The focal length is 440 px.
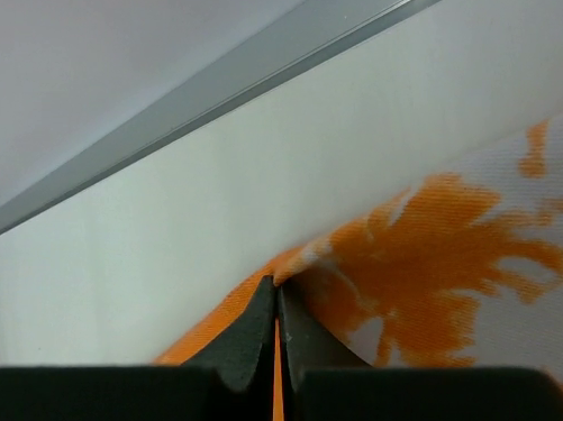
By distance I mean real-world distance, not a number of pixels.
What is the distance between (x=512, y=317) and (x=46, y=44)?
0.601 ft

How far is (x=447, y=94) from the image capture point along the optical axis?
0.116 metres

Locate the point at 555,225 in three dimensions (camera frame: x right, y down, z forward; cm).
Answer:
(6.2, 0.3, 9.8)

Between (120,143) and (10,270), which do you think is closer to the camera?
(120,143)

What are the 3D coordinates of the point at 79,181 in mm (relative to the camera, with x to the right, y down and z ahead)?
(-129, -19, 280)

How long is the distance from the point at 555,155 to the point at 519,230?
0.061 ft

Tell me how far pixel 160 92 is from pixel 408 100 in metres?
0.133

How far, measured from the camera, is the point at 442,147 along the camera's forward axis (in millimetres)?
117

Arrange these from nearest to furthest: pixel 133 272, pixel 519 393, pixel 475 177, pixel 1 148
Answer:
pixel 519 393 < pixel 475 177 < pixel 133 272 < pixel 1 148

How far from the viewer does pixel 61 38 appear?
16.6 cm

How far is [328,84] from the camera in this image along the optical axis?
0.142 m

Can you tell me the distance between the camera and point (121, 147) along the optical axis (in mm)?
242

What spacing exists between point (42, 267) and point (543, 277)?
30.8cm

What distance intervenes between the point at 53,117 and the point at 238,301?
0.490ft

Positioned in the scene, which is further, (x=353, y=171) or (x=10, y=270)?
(x=10, y=270)

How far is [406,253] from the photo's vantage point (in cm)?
12.0

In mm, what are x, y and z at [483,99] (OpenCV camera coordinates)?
(51, -28, 110)

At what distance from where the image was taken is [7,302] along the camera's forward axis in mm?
355

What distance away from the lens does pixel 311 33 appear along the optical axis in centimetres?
15.3

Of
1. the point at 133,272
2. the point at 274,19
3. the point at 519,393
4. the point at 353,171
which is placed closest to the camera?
the point at 519,393

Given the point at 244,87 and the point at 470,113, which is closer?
the point at 470,113

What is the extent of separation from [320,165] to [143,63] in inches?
3.95

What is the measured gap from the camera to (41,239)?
1.007 ft
